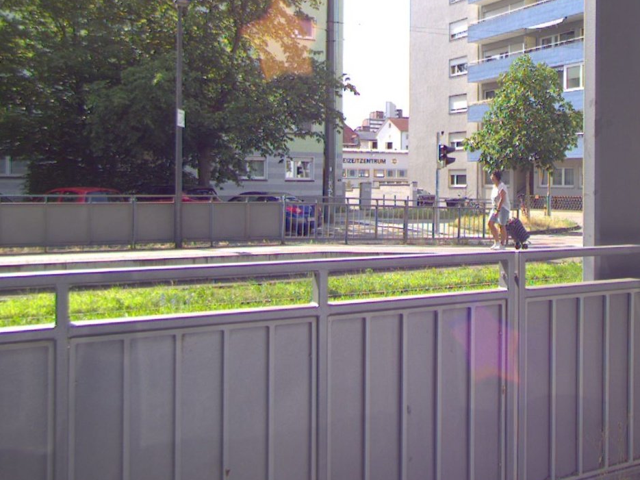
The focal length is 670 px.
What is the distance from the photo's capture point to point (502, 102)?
25245mm

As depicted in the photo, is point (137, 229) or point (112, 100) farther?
point (112, 100)

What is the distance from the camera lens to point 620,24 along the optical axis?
265 cm

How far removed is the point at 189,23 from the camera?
2343cm

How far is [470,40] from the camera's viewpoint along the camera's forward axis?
47.2 metres

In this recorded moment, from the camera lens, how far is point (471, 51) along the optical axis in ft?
155

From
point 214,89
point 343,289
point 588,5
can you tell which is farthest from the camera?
point 214,89

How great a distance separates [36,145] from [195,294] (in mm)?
16550

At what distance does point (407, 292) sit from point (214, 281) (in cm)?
337

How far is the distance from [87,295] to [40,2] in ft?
51.1

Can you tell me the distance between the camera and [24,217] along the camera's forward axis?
1242 cm

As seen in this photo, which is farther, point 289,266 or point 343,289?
point 289,266

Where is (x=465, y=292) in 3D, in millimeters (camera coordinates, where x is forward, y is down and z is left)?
(8881, 672, -1938)

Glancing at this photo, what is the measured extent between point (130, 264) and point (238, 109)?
11482 millimetres

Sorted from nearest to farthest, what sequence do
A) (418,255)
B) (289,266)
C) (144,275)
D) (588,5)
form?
(588,5) < (144,275) < (289,266) < (418,255)

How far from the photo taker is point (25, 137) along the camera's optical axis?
21484mm

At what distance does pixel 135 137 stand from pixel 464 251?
12.6 m

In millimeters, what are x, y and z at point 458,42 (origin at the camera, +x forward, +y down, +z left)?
(48607, -14141, -10335)

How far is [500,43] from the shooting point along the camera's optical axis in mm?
44637

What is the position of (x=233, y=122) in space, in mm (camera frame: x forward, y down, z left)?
(21293, -3531, 2653)

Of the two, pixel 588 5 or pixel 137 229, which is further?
pixel 137 229

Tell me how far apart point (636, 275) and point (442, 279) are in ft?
9.61

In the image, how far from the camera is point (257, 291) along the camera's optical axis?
9.30 metres
